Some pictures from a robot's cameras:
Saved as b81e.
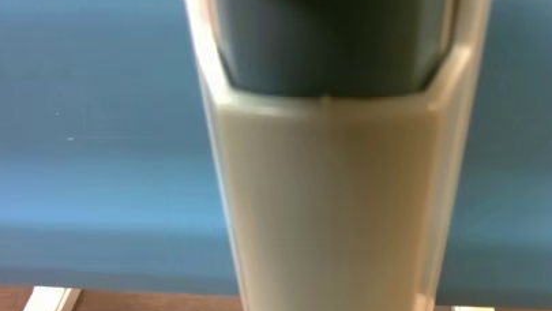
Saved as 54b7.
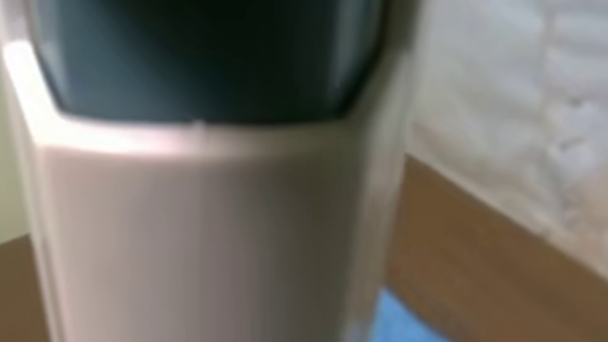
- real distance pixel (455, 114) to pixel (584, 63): 18.8 cm
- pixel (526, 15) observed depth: 68.4 cm
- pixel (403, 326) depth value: 63.9 cm
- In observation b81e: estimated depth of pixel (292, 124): 4.3 cm
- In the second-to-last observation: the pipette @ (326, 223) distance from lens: 4.7 cm
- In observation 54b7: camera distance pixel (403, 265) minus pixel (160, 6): 68.1 cm
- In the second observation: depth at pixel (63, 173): 4.4 cm
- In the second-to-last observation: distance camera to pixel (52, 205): 8.4 cm
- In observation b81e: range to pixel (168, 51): 6.4 cm
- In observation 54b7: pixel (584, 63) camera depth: 64.3 cm
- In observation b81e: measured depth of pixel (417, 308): 5.8 cm
